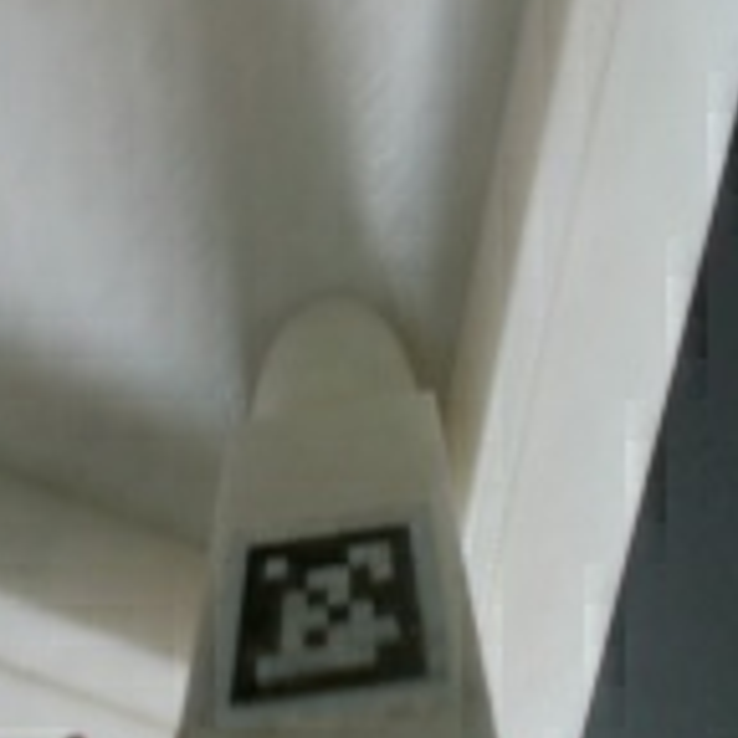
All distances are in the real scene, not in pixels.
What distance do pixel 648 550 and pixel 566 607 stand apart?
0.042m

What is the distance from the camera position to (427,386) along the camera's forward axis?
0.152m

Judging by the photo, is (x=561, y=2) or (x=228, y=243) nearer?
(x=561, y=2)

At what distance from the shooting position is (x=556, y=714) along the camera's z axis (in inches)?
5.32

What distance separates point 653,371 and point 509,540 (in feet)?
0.086

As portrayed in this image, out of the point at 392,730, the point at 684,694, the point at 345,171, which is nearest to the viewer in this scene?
the point at 392,730

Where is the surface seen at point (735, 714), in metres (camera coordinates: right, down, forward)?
(0.077, 0.041, 0.173)

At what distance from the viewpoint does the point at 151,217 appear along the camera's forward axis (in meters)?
0.144

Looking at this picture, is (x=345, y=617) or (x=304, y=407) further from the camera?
(x=304, y=407)

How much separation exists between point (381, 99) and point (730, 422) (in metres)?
0.078

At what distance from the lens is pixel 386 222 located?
14.7 centimetres

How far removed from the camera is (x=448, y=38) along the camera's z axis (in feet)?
0.466

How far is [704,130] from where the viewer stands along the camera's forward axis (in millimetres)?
119

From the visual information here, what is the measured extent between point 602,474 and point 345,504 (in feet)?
0.161

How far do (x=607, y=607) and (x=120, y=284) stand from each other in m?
0.090

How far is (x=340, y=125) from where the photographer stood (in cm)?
14.3

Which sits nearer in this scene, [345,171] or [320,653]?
[320,653]

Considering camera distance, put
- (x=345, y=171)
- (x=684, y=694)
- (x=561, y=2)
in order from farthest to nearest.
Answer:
(x=684, y=694) > (x=345, y=171) > (x=561, y=2)

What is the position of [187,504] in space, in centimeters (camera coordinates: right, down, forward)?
(-3.5, 1.5, 15.3)

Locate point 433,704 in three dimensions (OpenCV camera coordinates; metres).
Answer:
(0.006, 0.017, 0.074)

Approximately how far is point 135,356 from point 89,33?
0.108 feet

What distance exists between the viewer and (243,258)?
0.480 feet

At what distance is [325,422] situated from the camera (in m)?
0.114
